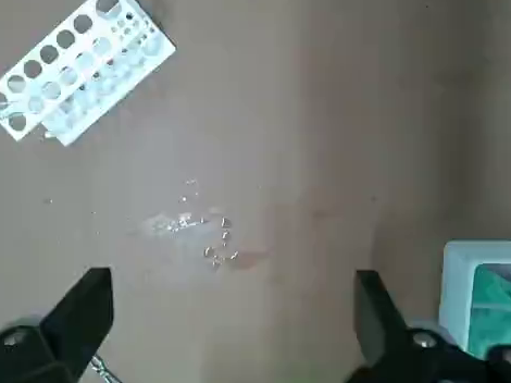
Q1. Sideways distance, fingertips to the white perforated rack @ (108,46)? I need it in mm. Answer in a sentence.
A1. The lateral move that lines the hand up with the white perforated rack is 180mm left.

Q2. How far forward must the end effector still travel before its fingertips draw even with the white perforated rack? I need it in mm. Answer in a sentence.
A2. Along where the gripper points, the separation between its tips and the white perforated rack is 368mm.

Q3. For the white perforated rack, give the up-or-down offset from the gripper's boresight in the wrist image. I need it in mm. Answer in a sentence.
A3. From the hand camera's perspective, the white perforated rack is offset from the gripper centerline by 118mm up.

